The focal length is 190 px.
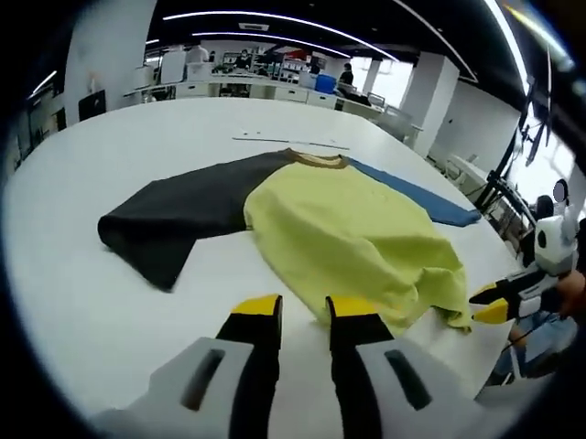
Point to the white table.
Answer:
(82, 174)

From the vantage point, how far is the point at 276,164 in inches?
12.60

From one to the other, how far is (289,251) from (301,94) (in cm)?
233.4

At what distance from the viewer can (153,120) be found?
16.54 inches

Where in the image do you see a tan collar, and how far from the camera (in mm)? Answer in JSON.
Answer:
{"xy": [319, 160], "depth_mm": 364}

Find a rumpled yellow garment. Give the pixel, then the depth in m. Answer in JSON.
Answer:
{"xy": [357, 242], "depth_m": 0.166}

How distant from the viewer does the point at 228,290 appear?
0.15 m

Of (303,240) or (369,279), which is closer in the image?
(369,279)

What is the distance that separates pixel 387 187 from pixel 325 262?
25.2 centimetres

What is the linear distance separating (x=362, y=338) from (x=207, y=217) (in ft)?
0.61

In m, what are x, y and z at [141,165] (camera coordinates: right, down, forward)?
(-0.280, -0.084, 0.242)

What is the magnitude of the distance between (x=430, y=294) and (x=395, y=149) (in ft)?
2.00

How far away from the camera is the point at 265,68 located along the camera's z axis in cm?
433.3

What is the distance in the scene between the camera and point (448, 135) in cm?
363.5

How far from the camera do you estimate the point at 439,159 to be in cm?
396.9

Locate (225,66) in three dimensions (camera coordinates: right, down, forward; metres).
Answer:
(-1.957, -3.803, 3.579)

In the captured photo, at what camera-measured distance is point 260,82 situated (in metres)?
1.91

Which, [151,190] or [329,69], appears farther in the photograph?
[329,69]

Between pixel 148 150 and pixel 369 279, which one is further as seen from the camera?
pixel 148 150

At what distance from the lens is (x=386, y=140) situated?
2.375 feet
